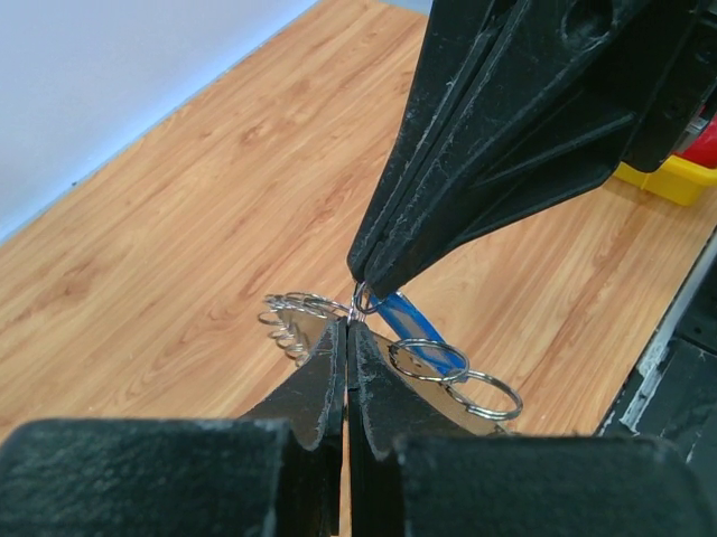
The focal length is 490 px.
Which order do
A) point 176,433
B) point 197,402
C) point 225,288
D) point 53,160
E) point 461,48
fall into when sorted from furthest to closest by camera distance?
point 53,160 > point 225,288 > point 197,402 > point 461,48 > point 176,433

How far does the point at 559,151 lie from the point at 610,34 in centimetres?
3.6

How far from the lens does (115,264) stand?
0.589 metres

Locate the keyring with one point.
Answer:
(357, 300)

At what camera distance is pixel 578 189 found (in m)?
0.139

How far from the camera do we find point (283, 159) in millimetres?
651

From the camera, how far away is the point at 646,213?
52.4 cm

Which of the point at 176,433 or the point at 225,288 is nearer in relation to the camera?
the point at 176,433

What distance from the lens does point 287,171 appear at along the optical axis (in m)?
0.637

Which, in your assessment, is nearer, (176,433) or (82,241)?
(176,433)

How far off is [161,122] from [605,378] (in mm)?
684

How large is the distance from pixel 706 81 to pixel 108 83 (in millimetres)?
743

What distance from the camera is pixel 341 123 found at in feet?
2.209

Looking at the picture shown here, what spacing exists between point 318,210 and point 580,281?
30.2cm

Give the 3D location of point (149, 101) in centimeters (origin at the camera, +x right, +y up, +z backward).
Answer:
(-31.8, 25.5, -73.0)

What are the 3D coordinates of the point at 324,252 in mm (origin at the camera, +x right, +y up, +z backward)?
(-39, 18, -555)

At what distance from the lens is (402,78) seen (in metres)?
0.709

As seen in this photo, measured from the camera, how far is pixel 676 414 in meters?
0.406
